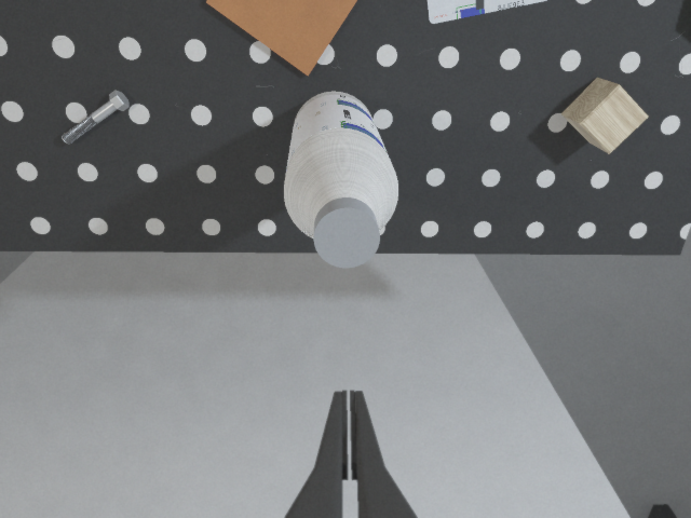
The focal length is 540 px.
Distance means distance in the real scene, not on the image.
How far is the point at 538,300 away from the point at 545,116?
129.7 centimetres

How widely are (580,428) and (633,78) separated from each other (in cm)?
174.2

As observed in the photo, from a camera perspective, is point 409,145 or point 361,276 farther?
point 361,276

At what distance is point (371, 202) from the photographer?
262mm

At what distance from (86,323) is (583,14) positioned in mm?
808

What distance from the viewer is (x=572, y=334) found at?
66.20 inches

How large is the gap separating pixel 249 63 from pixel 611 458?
81.05 inches

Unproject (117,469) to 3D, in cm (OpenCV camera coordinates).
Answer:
(-25.9, 23.9, 60.8)

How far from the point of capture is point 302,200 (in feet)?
0.892

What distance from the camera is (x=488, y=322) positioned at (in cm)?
90.4

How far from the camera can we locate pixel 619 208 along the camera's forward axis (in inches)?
17.95

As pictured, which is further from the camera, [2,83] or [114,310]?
[114,310]

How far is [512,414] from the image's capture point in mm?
707

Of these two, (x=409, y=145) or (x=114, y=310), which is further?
(x=114, y=310)

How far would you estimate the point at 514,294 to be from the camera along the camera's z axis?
1.603 meters

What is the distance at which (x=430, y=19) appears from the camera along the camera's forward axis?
0.381m

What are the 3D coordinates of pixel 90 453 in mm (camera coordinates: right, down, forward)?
(-299, 228, 627)
